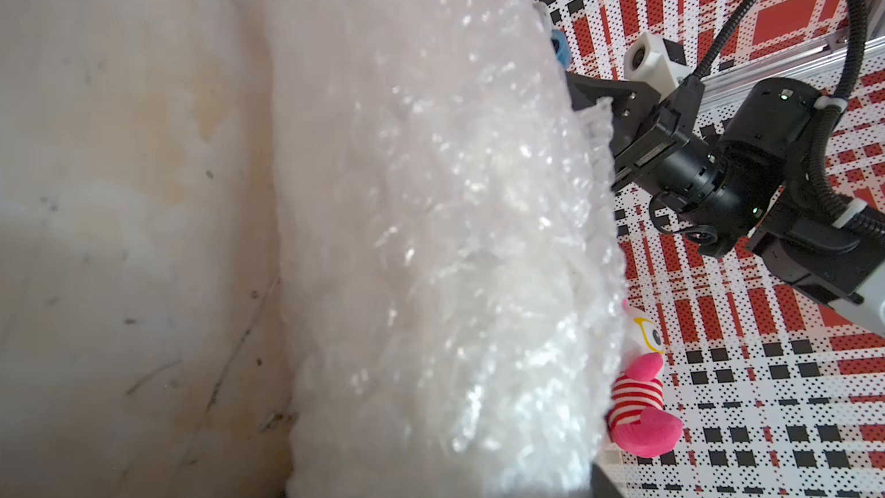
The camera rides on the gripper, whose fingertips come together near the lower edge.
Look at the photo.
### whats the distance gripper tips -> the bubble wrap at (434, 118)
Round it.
approx. 0.08 metres

